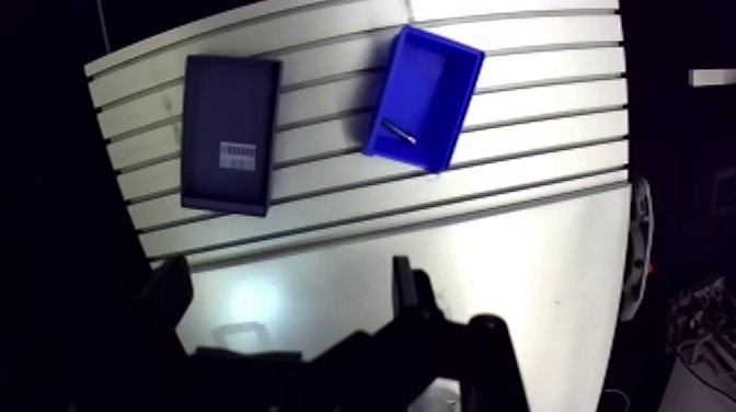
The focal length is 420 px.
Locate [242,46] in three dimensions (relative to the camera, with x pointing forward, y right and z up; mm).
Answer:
(499, -158, 223)

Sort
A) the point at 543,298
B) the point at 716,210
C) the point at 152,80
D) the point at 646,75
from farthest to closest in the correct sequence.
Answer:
1. the point at 716,210
2. the point at 646,75
3. the point at 543,298
4. the point at 152,80

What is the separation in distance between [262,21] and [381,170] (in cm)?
26.0

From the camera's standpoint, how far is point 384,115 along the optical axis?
0.545m

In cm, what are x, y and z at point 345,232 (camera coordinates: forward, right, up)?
(60.8, -2.6, -2.2)

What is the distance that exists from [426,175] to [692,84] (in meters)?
1.718

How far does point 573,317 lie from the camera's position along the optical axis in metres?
0.676

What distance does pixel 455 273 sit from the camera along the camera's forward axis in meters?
0.626

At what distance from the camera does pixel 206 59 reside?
497mm

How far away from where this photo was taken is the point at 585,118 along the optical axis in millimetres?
553

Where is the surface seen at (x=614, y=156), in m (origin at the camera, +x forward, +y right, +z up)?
(0.576, 0.399, 0.097)

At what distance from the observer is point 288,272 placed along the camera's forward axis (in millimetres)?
615

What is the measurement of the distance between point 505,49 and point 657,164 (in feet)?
5.014

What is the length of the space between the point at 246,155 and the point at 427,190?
254mm

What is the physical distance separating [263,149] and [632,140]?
1.602 meters

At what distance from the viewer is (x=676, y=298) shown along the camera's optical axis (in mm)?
1766

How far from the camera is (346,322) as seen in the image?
64.9cm

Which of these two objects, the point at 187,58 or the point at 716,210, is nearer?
the point at 187,58

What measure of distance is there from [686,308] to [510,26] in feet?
6.953

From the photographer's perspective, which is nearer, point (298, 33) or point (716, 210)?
point (298, 33)

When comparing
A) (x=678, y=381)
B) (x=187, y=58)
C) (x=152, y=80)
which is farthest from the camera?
(x=678, y=381)

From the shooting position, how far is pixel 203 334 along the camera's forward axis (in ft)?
2.140

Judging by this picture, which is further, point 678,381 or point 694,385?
point 678,381
